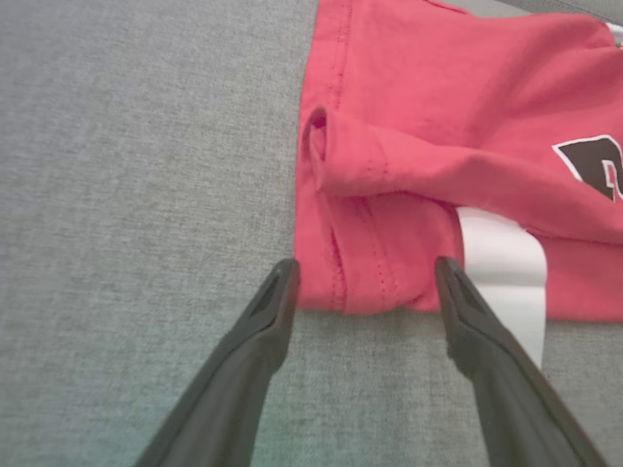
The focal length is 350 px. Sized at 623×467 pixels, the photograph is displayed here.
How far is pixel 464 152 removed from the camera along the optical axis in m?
0.108

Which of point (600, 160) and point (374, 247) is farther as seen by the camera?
point (600, 160)

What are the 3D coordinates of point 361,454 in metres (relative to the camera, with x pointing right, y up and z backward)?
(0.015, -0.068, -0.103)

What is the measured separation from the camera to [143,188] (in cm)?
13.2

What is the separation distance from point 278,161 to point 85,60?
0.301 ft

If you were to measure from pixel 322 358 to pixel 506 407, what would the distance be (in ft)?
0.213

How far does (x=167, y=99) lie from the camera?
151 millimetres

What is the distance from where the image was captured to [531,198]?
11.2 centimetres

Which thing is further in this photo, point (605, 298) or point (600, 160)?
point (600, 160)

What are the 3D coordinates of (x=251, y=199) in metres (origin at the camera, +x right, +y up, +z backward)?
(-0.022, 0.013, -0.135)

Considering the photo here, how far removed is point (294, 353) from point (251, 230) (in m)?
0.046

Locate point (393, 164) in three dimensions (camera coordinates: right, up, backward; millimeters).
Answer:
(26, 22, -107)

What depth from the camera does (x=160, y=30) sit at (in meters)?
0.171

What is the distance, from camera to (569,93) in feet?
0.560

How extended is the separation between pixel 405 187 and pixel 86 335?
0.106 m

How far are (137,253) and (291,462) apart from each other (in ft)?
0.267

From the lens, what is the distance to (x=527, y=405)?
0.056 metres

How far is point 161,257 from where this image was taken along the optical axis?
0.402ft

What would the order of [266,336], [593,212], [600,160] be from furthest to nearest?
[600,160] > [593,212] > [266,336]

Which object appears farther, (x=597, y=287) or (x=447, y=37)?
(x=447, y=37)

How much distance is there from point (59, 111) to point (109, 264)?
6.8 centimetres

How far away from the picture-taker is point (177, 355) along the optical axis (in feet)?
0.362

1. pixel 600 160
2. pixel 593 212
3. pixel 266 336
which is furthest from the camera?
pixel 600 160
